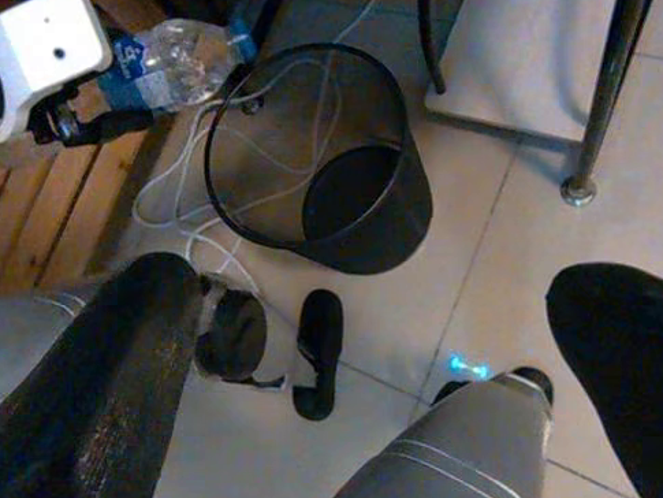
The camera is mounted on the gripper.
sensor-to-bottle @ 166,56 distance: 36 centimeters
camera depth of the point at 365,474: 25 centimeters
the point at 609,329 observed depth: 8 centimeters
far object the point at 412,453 vs the point at 137,205: The point at 137,205
range the point at 510,465 to the bottle @ 166,56: 31 centimeters
the point at 130,359 camera range: 7 centimeters
the point at 510,465 distance from lens: 26 centimeters
the point at 468,48 depth: 76 centimeters
